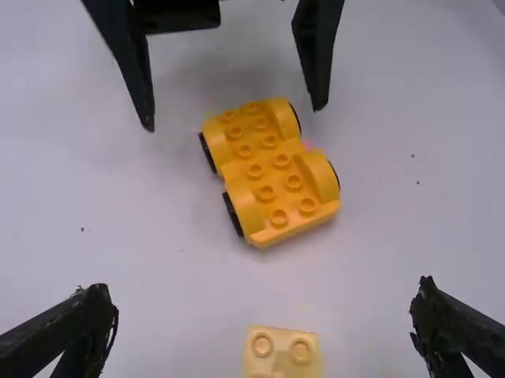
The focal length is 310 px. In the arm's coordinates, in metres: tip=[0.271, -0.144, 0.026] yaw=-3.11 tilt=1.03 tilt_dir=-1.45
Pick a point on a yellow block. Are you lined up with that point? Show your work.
Yellow block: at (276, 352)
Where the gripper would land if lowered vertically: (276, 327)
Offset right in the picture: about 0.000 m
Offset up in the picture: about -0.009 m
Picture right, in the arm's axes = (cos(yaw), sin(yaw)) = (cos(-3.11), sin(-3.11)) = (-1.000, -0.032)
Picture up, in the arm's axes = (-sin(yaw), cos(yaw)) = (0.032, -1.000)
Move = offset right * picture right + offset up * picture up = 0.000 * (-1.000, -0.032) + (-0.009) * (0.032, -1.000) = (0.000, 0.009) m
Target = tip + move = (0.271, -0.144) + (0.000, 0.009) = (0.271, -0.135) m
Distance to move = sqrt(0.000^2 + 0.009^2) = 0.009 m
Lined up (within 0.02 m)? 0.009 < 0.02, so yes
